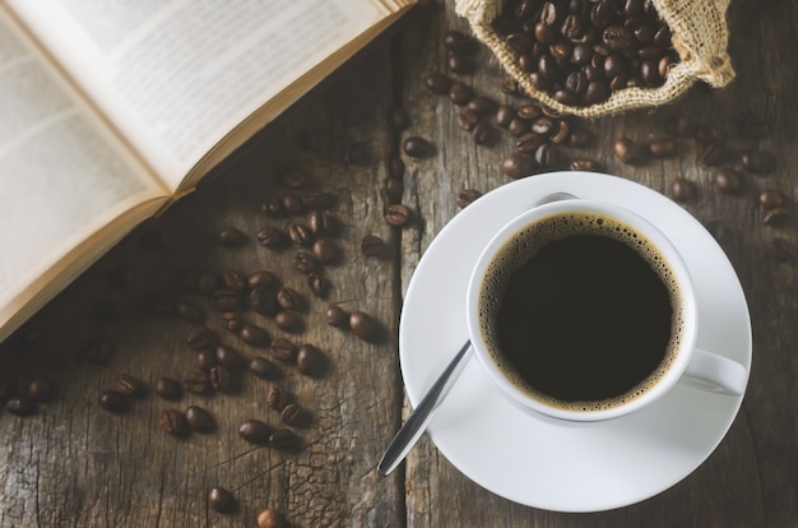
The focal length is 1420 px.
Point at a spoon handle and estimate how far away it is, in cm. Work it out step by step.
Location: (422, 415)
Endpoints: (381, 475), (471, 343)
Size in pixels = √((471 − 381)² + (475 − 343)²) = 160 px
Physical size ≈ 6.7 cm
Distance = focal length × physical size / size in pixels = 1420 × 6.7 / 160 = 59.5 cm
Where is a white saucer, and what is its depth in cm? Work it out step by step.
Location: (534, 440)
Endpoints: (407, 297), (725, 432)
Size in pixels = √((725 − 407)² + (432 − 297)²) = 345 px
Physical size ≈ 14.5 cm
Distance = focal length × physical size / size in pixels = 1420 × 14.5 / 345 = 59.7 cm
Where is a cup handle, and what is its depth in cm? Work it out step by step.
Location: (715, 374)
Endpoints: (687, 365), (747, 383)
Size in pixels = √((747 − 687)² + (383 − 365)²) = 63 px
Physical size ≈ 2.4 cm
Distance = focal length × physical size / size in pixels = 1420 × 2.4 / 63 = 54.1 cm
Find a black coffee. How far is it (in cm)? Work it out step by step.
Location: (581, 310)
Endpoints: (495, 259), (668, 364)
Size in pixels = √((668 − 495)² + (364 − 259)²) = 202 px
Physical size ≈ 8.3 cm
Distance = focal length × physical size / size in pixels = 1420 × 8.3 / 202 = 58.3 cm
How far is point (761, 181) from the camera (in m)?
0.67
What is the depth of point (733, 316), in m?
0.59
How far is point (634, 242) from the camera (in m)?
0.57
